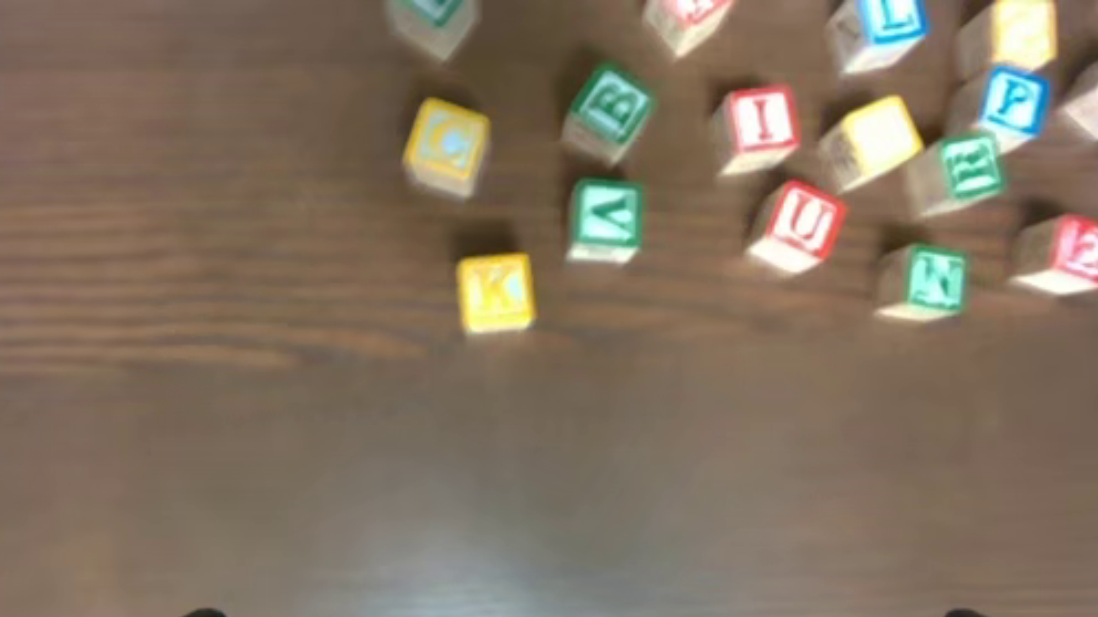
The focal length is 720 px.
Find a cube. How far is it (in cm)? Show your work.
Location: (800, 220)
Edges: (761, 213), (834, 244)
Span in pixels = sqrt((834 - 761)^2 + (244 - 213)^2) = 79 px
Physical span: about 3.7 cm
Distance = focal length * physical span / span in pixels = 720 * 3.7 / 79 = 33.7 cm
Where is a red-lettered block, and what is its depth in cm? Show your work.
Location: (1065, 246)
Edges: (1067, 215), (1067, 293)
Span in pixels = 293 - 215 = 78 px
Physical span: about 3.9 cm
Distance = focal length * physical span / span in pixels = 720 * 3.9 / 78 = 36.0 cm
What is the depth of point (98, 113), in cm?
33.2
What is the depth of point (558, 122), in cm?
35.5
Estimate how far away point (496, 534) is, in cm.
34.7
